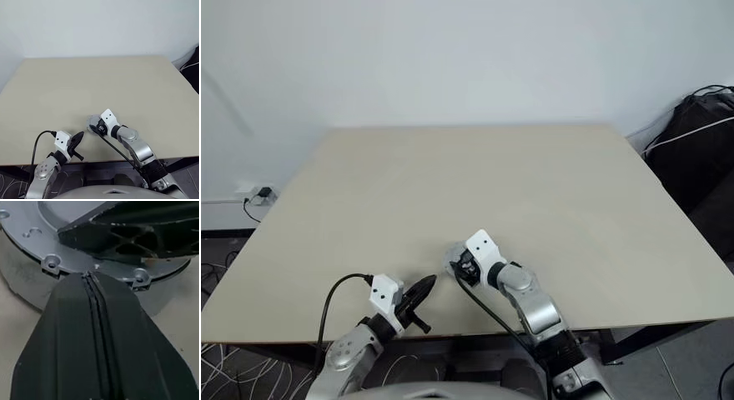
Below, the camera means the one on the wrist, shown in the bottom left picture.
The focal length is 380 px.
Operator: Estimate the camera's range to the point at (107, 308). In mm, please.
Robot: 74
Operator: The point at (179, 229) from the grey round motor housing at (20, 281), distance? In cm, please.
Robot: 7.2
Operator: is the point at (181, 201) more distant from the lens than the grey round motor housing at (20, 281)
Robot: No
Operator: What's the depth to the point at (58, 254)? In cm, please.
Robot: 15.0
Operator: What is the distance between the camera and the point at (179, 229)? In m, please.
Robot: 0.130
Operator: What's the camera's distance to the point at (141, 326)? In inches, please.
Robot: 2.8
